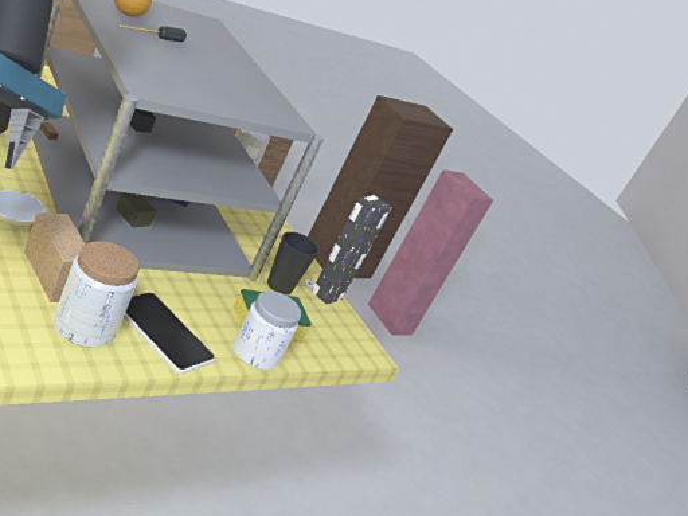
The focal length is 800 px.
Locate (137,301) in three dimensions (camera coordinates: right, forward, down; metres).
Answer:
(-0.296, 1.136, 0.063)

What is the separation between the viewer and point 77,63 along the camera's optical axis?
1389mm

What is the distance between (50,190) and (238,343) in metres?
0.428

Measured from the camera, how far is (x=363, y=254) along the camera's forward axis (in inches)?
53.50

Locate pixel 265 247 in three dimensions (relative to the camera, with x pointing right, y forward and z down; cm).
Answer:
(-12.9, 130.2, -1.7)

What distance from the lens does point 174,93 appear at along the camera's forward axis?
3.642 ft

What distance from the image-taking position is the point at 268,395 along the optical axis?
240.1 cm

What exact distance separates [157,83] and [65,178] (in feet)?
1.006

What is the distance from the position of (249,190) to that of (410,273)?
1.727m

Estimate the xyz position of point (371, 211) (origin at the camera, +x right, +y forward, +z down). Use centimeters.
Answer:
(4.4, 129.4, -7.5)

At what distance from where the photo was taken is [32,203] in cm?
120.8

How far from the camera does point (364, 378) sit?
4.191ft

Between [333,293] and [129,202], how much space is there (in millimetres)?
374

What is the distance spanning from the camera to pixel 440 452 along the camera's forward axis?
2551mm

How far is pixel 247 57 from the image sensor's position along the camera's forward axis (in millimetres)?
1401

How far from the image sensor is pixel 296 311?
1.136 metres
